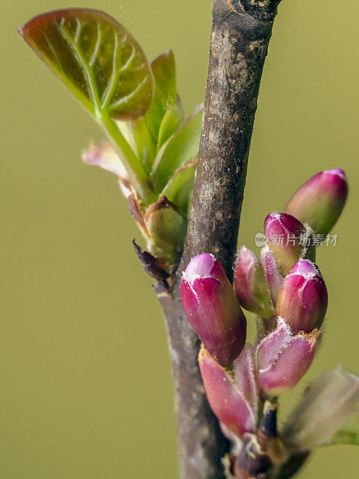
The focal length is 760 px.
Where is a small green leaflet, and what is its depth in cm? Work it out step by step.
Position in the image: (94, 61)
Edges: (36, 17), (149, 105)
Span in the image = sqrt((149 - 36)**2 + (105 - 17)**2) = 143 px
True span ~ 1.1 cm
Distance from the camera = focal length * true span / span in the image = 760 * 1.1 / 143 = 5.8 cm
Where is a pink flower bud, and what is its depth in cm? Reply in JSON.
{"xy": [213, 308], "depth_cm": 5.3}
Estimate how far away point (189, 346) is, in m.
0.063
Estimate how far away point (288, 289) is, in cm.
5.3
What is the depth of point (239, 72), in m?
0.052
